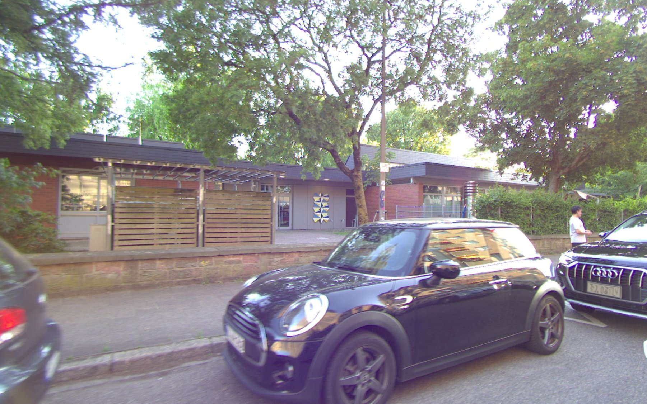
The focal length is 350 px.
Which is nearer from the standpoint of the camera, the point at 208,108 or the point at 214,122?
the point at 208,108

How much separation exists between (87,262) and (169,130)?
33.8m

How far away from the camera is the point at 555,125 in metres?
13.8

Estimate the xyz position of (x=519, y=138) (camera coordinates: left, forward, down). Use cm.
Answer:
(-901, 1644, -279)

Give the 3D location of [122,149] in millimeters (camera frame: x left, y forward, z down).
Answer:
(8155, 14265, -2065)

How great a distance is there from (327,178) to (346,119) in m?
16.2

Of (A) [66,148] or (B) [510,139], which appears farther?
(B) [510,139]

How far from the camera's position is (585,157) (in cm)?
1611

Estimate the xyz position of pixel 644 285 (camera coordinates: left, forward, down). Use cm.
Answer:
(-390, 435, 97)

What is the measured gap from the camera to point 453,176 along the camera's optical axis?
71.0 ft

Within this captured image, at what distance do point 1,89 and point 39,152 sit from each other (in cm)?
551

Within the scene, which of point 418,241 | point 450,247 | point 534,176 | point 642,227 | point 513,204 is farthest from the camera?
point 534,176

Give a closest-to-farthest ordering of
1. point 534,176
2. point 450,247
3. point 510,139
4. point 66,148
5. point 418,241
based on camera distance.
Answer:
point 418,241
point 450,247
point 66,148
point 510,139
point 534,176

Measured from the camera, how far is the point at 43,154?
13735mm

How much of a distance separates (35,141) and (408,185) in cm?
1671

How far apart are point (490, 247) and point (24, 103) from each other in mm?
12787

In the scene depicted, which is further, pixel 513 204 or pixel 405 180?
pixel 405 180

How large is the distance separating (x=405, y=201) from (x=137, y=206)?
1532cm

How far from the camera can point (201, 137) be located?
24.2 feet

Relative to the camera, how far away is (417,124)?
10035mm

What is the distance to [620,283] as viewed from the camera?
4654 mm

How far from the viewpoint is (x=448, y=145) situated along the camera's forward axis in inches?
2736

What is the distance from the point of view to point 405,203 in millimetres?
20458
